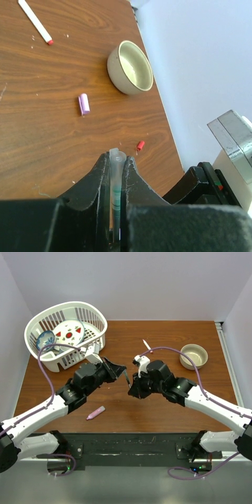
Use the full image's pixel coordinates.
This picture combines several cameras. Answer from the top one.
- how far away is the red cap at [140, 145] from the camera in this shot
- The camera is 21.9 inches from the red cap at [140, 145].
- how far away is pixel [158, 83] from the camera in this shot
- The camera is 31.9 inches from pixel [158, 83].
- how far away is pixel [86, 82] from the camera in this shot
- The camera is 18.9 inches from pixel [86, 82].
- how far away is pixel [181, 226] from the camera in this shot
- The camera is 1.2 inches from pixel [181, 226].
